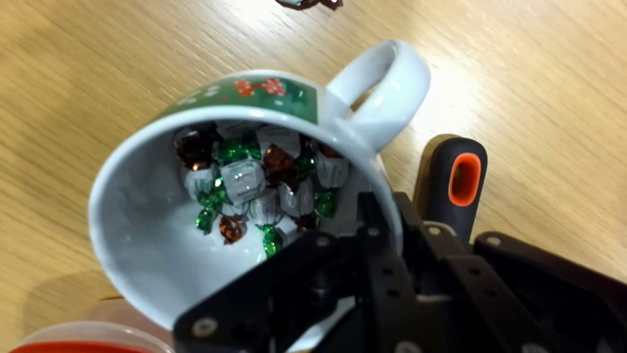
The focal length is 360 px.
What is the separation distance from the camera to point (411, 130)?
0.262m

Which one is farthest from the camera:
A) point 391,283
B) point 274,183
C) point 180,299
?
point 274,183

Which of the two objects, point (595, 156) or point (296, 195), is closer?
point (296, 195)

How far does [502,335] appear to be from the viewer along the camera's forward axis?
0.073 metres

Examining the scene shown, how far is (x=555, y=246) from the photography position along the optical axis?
0.943ft

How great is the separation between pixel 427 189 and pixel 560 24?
0.472 ft

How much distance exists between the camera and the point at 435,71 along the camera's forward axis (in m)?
0.252

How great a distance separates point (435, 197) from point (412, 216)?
11.9cm

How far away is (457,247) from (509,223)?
0.194 m

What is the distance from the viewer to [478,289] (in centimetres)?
9.0

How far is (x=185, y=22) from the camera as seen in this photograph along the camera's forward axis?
239 millimetres

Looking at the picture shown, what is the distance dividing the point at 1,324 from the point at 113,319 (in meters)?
0.123

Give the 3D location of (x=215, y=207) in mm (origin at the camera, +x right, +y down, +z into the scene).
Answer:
(-55, 16, 198)

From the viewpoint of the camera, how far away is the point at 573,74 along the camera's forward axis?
0.255 metres

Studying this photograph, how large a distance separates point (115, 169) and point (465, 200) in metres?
0.212

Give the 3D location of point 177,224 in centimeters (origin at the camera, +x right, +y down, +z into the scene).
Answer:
(-7.2, 2.4, 18.8)

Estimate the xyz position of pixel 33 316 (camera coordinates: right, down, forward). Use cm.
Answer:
(-22.7, 11.1, 29.0)

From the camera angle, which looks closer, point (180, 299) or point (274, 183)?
point (180, 299)

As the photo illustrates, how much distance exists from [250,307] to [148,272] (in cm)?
9.6

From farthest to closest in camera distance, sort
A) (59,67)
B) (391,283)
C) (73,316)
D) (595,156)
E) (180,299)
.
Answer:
(73,316)
(595,156)
(59,67)
(180,299)
(391,283)

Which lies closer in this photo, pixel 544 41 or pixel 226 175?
pixel 226 175

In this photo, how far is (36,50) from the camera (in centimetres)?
24.1

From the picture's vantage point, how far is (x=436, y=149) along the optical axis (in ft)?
0.838
